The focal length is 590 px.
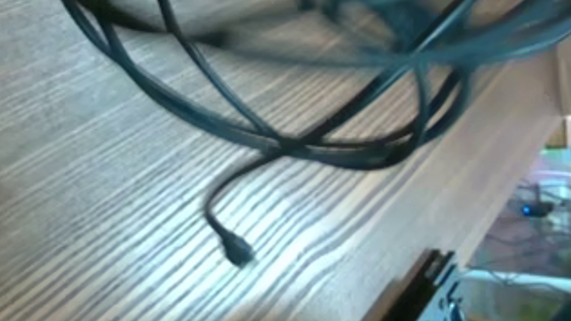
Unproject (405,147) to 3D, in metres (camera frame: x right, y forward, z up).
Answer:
(0.095, 0.510, 0.009)

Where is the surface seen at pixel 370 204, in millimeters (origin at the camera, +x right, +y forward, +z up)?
(63, 468, -34)

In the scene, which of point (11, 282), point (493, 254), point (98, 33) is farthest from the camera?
point (493, 254)

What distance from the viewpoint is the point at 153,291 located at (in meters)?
0.296

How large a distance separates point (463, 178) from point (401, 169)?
12.6 cm

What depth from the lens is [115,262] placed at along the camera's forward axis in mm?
276

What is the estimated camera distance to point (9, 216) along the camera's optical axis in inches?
9.14

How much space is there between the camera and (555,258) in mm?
2326

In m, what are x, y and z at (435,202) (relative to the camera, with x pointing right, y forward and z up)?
(0.133, 0.560, -0.039)

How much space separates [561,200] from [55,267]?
7.907 ft

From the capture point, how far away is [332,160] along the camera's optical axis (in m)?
0.425

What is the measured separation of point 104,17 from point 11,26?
4.8cm

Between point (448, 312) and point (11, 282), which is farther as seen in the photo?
point (448, 312)

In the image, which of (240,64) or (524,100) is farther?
(524,100)

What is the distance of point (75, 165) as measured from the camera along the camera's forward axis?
25.8 cm

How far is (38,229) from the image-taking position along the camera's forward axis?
0.797 feet

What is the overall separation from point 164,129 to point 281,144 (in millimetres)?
98

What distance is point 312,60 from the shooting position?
0.404 metres

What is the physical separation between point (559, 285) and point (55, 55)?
7.467 feet

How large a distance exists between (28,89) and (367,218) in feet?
0.953

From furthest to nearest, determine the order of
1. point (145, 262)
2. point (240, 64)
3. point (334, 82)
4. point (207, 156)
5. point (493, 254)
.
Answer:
point (493, 254) > point (334, 82) > point (240, 64) > point (207, 156) > point (145, 262)

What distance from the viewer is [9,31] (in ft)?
0.768

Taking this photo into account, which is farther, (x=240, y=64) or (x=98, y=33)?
(x=240, y=64)
